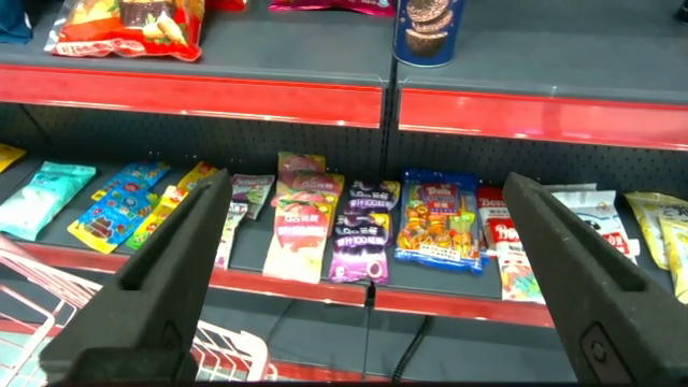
Nearer to camera: point (x=542, y=345), or point (x=173, y=24)? point (x=173, y=24)
Guess how far point (x=331, y=228) is from the lens. Give it in m. Digits only. 0.714
The sachets located at (x=361, y=232) — depth in m? Digits only. 0.701
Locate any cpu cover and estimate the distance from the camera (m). Can't see any cpu cover.
